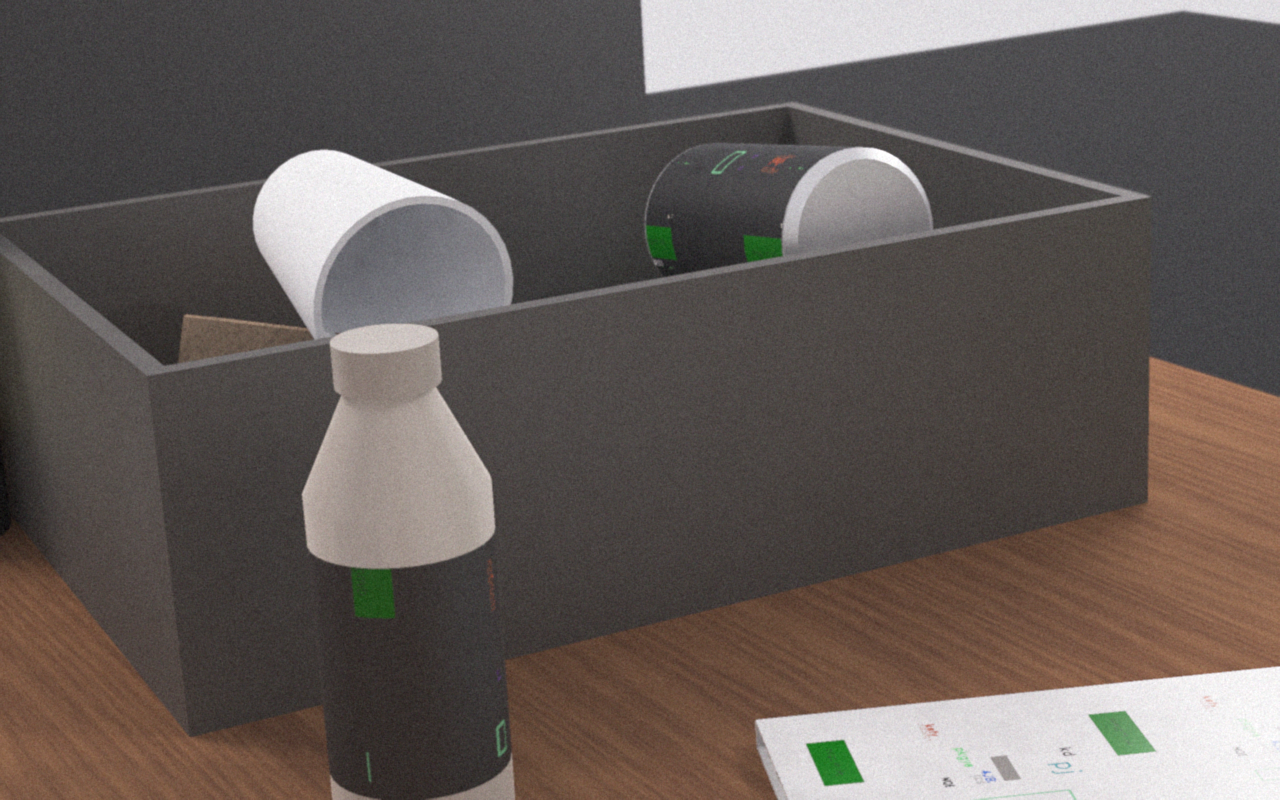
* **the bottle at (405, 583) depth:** 0.657 metres
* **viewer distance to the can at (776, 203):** 0.891 metres
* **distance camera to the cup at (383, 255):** 0.932 metres
